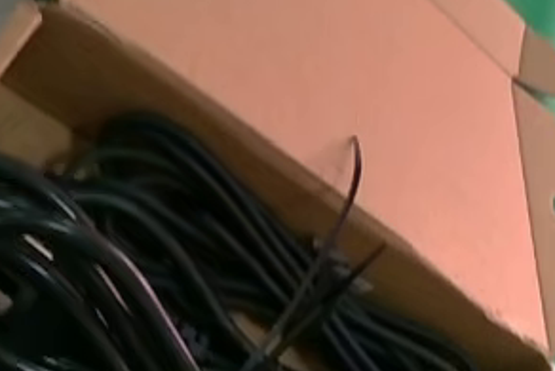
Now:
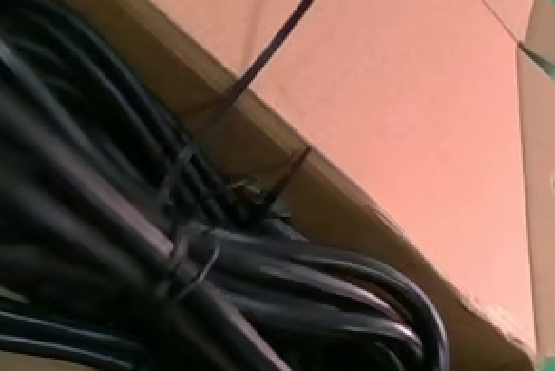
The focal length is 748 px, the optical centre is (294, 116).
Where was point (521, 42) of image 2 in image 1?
[515, 77]
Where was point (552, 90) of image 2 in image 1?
[544, 117]
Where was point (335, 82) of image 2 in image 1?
[374, 152]
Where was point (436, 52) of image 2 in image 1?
[446, 105]
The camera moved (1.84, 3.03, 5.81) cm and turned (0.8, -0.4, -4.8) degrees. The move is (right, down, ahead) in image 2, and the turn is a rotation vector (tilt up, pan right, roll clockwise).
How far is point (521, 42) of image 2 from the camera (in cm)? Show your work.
Same point in image 1: (515, 77)
Lens distortion: small
Corrected for the turn = (515, 77) rotated by (-0.8, 0.4, 4.8) degrees = (523, 106)
Shift in y = 106 - 42 = 64 px
Pixels from centre = 106 - 116 = -10 px
Depth = (focal length × move down - pixels from centre × move ahead) / shift = (748 × 3.03 - (-10) × 5.81) / 64 = (2266.44 - (-58.1)) / 64 = 2324.54 / 64 = 36.3 cm
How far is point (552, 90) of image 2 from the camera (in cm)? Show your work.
Same point in image 1: (544, 117)
Lens distortion: small
Corrected for the turn = (544, 117) rotated by (-0.8, 0.4, 4.8) degrees = (548, 149)
Shift in y = 149 - 90 = 59 px
Pixels from centre = 149 - 116 = 33 px
Depth = (focal length × move down - pixels from centre × move ahead) / shift = (748 × 3.03 - 33 × 5.81) / 59 = (2266.44 - 191.73) / 59 = 2074.71 / 59 = 35.2 cm
